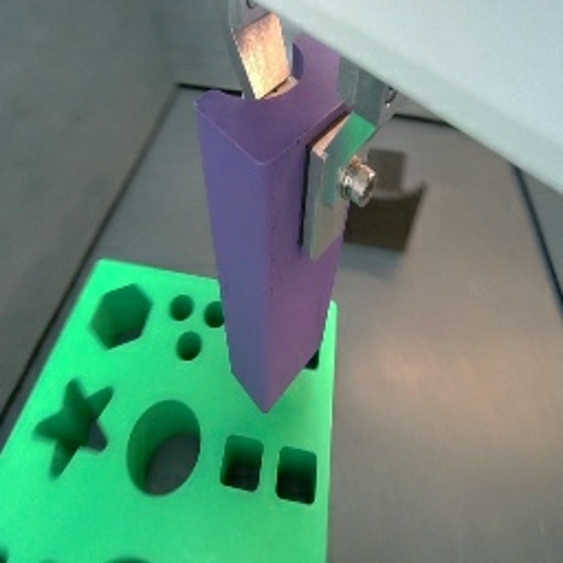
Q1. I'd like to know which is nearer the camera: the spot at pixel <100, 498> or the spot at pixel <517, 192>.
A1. the spot at pixel <100, 498>

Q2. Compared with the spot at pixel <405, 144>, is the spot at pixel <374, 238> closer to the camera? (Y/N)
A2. Y

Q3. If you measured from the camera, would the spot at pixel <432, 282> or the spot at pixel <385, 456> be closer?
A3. the spot at pixel <385, 456>

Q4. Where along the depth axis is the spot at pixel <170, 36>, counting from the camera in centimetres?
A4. 56.0 centimetres

